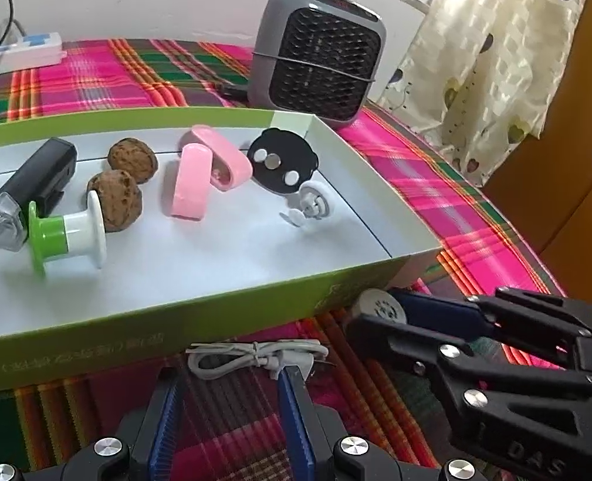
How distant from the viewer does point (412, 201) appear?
31.0 centimetres

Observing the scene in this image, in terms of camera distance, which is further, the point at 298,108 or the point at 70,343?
the point at 298,108

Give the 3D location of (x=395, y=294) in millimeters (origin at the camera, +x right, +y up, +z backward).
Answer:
(50, -25, -173)

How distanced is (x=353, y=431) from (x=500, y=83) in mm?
839

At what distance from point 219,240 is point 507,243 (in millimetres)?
315

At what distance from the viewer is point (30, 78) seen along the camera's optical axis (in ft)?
0.870

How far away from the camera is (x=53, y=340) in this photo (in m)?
0.086

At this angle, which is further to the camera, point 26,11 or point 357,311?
point 26,11

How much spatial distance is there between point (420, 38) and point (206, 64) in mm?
557

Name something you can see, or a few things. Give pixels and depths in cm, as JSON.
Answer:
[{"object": "box", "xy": [136, 321], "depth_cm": 10.1}]

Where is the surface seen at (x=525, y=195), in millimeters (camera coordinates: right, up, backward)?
(674, 148, -893)

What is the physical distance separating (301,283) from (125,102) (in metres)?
0.238

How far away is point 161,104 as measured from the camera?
0.935 ft

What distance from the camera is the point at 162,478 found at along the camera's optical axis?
0.223ft

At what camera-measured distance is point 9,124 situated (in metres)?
0.148

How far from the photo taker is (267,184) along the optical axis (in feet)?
0.763

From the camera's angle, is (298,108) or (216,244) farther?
(298,108)

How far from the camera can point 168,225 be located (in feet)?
0.590
